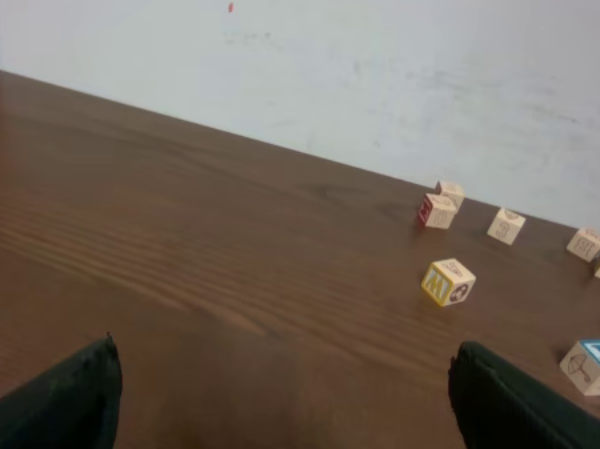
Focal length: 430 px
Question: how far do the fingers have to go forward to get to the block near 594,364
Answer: Around 172 mm.

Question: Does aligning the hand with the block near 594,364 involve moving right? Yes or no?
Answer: Yes.

